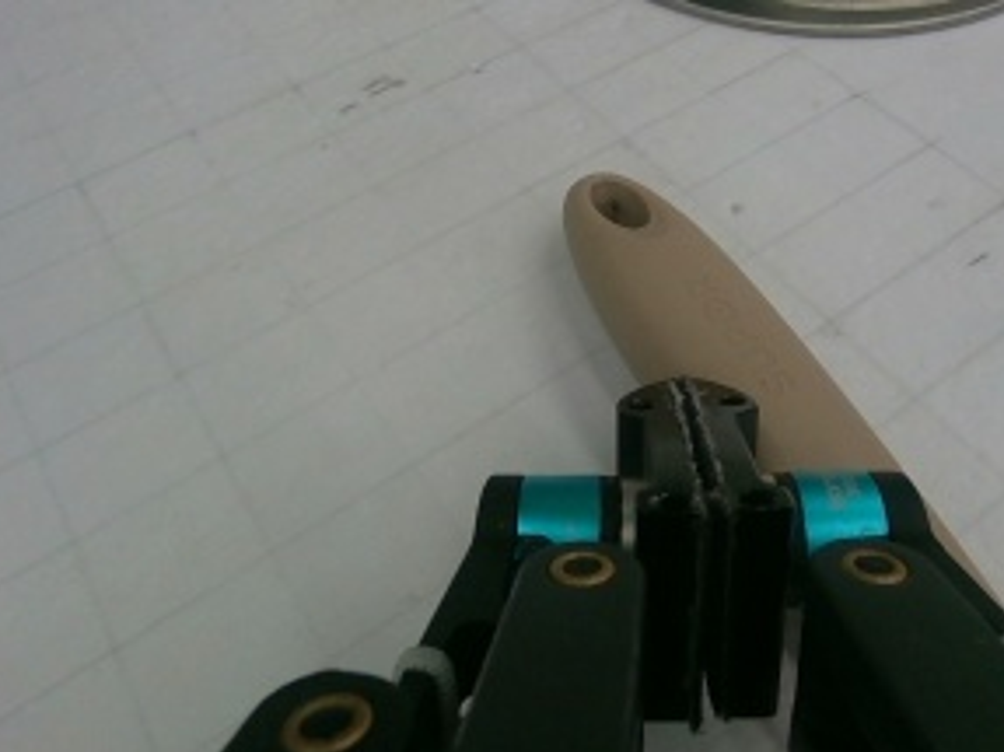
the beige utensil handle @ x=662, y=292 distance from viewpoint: 0.12 meters
